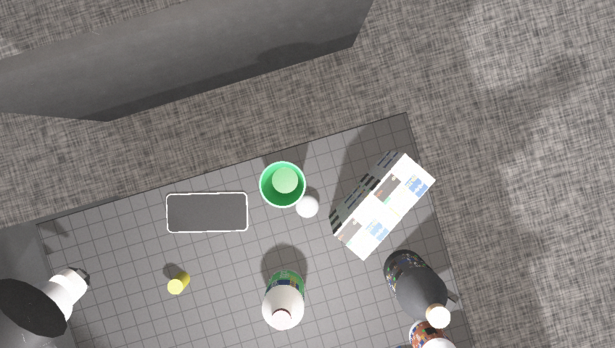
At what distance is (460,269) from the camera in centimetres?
175.7

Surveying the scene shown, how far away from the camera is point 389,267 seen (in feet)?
3.461

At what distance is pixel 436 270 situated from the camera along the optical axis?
1115 mm

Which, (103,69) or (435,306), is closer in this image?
(435,306)

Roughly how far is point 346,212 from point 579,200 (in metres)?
1.076

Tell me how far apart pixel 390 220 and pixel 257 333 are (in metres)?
0.387

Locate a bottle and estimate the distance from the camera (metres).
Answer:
[283, 299], 0.946 metres

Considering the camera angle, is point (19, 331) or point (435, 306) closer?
point (19, 331)

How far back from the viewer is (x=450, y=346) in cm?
98.6

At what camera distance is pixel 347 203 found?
3.335ft

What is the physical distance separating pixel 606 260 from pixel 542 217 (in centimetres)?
22.7

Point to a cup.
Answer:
[282,184]

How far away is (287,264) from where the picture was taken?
1.115 meters

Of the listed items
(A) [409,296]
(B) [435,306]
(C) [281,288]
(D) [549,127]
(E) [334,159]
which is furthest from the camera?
(D) [549,127]

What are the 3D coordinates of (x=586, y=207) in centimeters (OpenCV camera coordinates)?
(80.3, 9.7, 174.6)

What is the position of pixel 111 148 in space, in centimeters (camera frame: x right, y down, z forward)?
(-56.3, -7.4, 173.8)

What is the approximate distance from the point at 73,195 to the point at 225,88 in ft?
1.758

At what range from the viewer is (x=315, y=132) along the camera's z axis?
1735 mm

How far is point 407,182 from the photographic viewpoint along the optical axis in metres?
0.890
